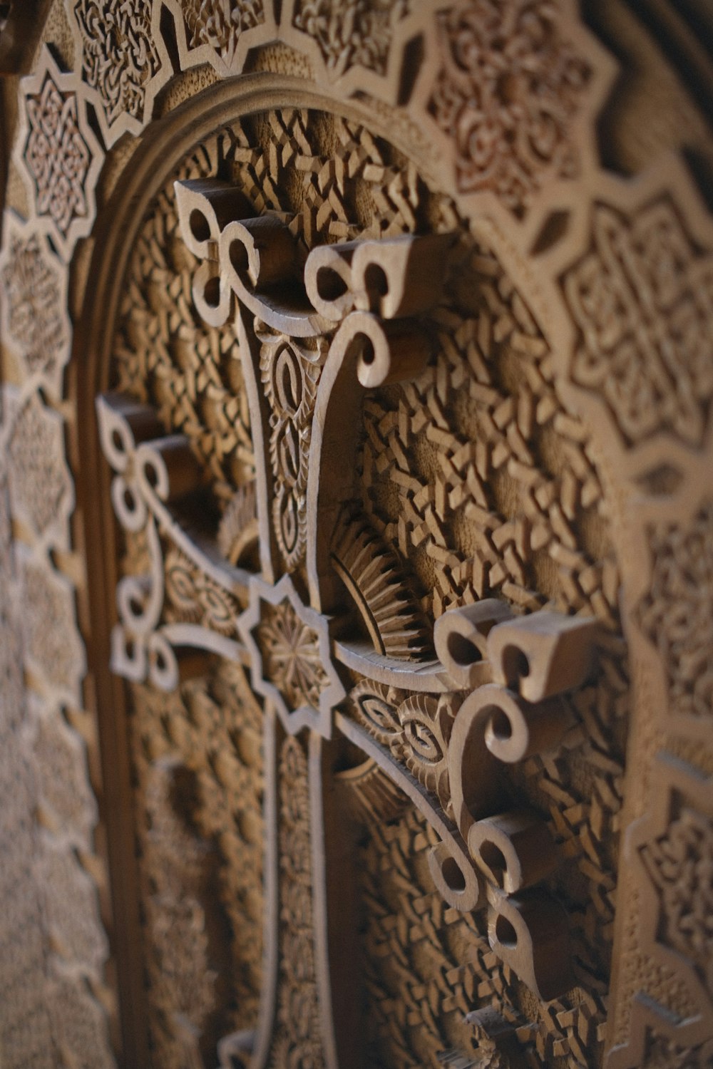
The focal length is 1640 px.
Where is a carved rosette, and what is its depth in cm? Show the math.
Pixel: (58, 153)
Endpoints: (45, 46), (68, 258)
Apparent span = sqrt((68 - 45)^2 + (258 - 46)^2) = 213 px
Actual span: about 13.5 cm
Distance from the camera = focal length * actual span / apparent span = 1640 * 13.5 / 213 = 103.9 cm
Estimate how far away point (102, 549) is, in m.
1.138
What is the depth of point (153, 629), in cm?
109.7
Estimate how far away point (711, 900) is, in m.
0.762
